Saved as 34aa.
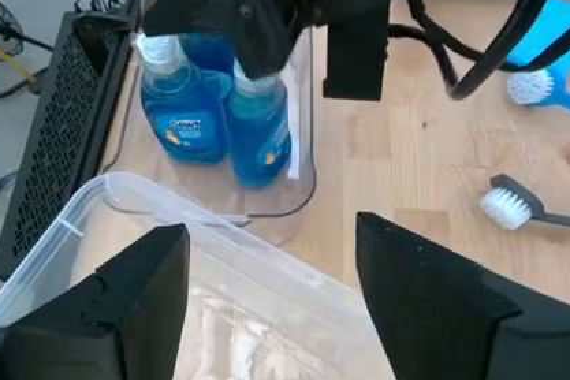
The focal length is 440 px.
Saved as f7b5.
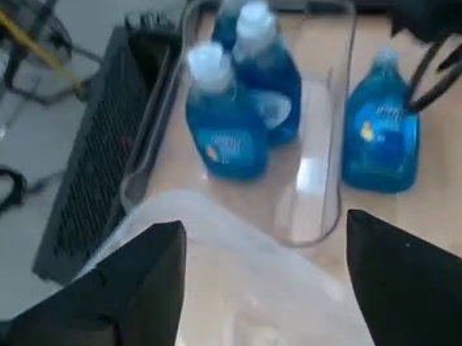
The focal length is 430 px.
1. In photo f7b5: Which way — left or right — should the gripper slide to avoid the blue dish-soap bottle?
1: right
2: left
2
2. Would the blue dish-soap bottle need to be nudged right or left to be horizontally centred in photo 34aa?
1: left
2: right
2
